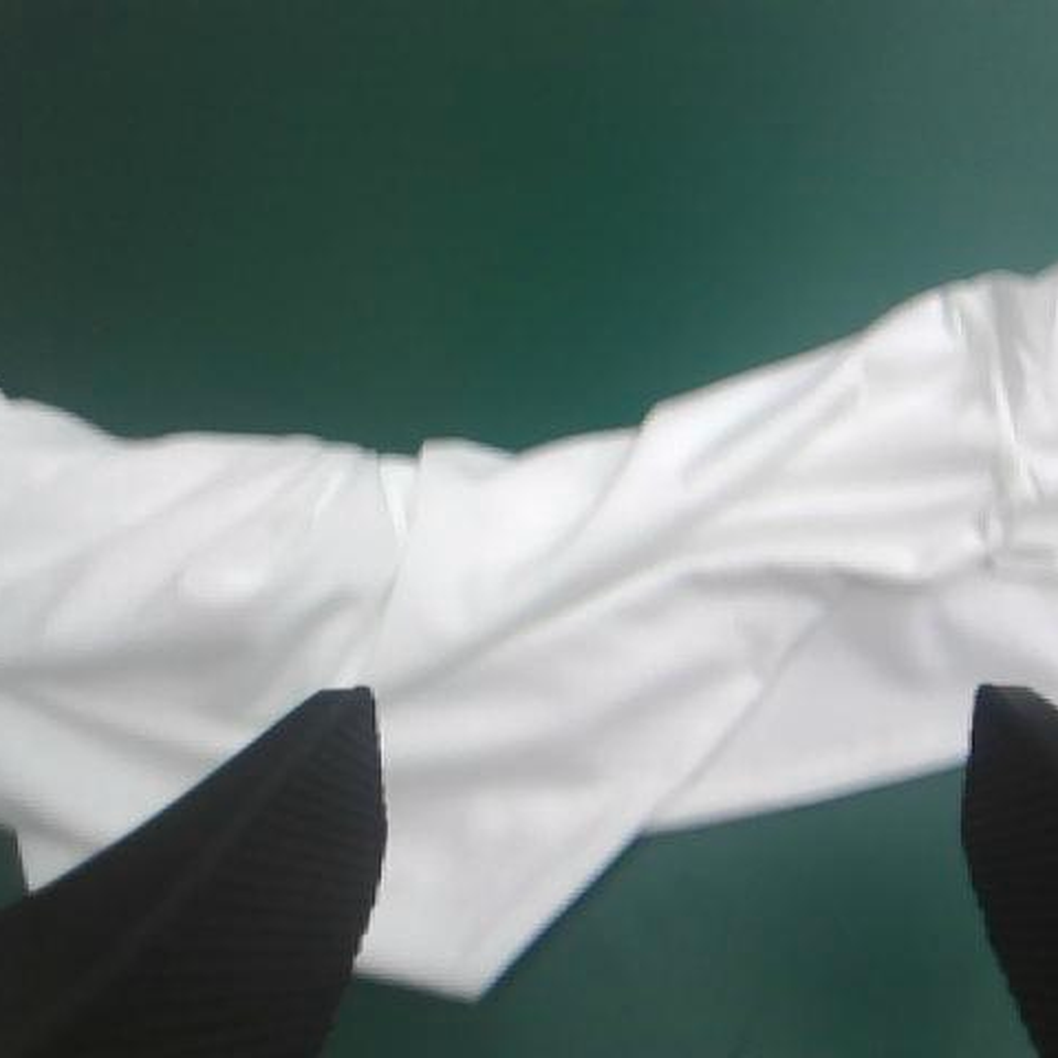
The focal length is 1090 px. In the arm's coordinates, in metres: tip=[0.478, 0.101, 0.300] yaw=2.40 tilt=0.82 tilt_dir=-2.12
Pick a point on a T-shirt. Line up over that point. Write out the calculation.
T-shirt: at (790, 554)
Spot straight below the gripper: (801, 906)
Gap right in the image ≈ 0.002 m
Gap up in the image ≈ 0.101 m
Image right, in the arm's axes = (cos(yaw), sin(yaw)) = (cos(2.40), sin(2.40)) = (-0.737, 0.675)
Image up, in the arm's axes = (-sin(yaw), cos(yaw)) = (-0.675, -0.737)
Move = gap right · image right + gap up · image up = 0.002 · (-0.737, 0.675) + 0.101 · (-0.675, -0.737) = (-0.070, -0.073) m
New position = tip + move = (0.478, 0.101) + (-0.070, -0.073) = (0.408, 0.028) m
Distance to move = √((-0.070)² + (-0.073)²) = 0.101 m
Already lined up (within 0.02 m)? 0.101 ≥ 0.02, so no
